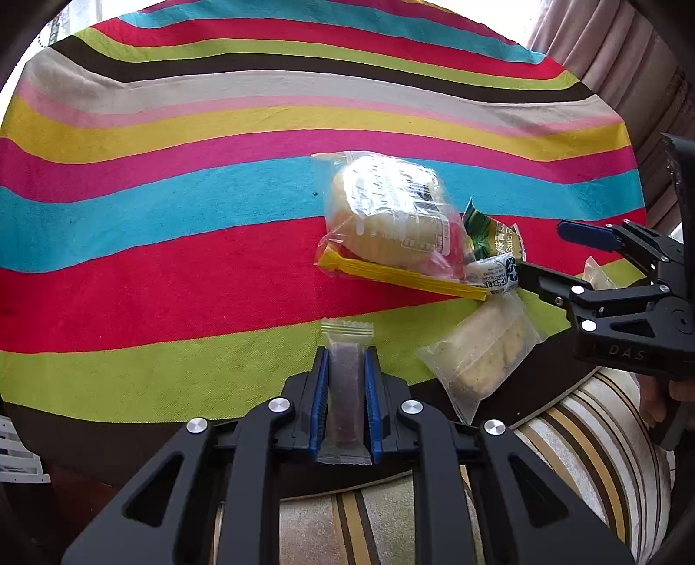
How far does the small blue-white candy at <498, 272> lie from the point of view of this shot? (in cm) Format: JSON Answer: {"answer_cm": 13.3}
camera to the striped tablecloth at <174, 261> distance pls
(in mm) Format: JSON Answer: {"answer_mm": 137}
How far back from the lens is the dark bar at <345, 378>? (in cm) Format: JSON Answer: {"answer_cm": 11.0}
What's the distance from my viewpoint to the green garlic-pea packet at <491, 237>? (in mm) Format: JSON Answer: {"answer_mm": 166}
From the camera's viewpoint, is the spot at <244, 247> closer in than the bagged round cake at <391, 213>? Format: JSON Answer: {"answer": false}
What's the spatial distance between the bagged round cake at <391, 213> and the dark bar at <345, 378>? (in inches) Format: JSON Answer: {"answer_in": 2.9}
